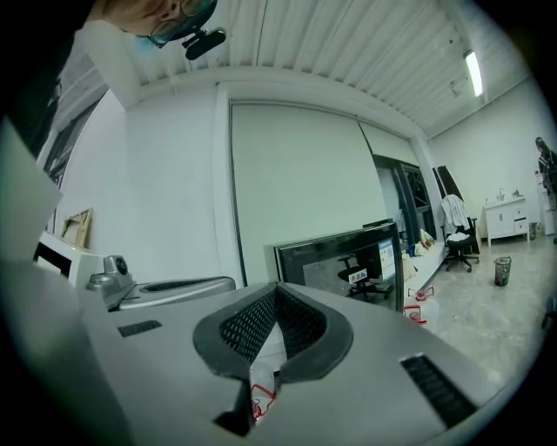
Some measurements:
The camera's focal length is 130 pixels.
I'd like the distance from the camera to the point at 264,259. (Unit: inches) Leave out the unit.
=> 37.1
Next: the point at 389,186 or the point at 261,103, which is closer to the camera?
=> point at 261,103
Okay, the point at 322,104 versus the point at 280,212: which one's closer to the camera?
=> point at 280,212
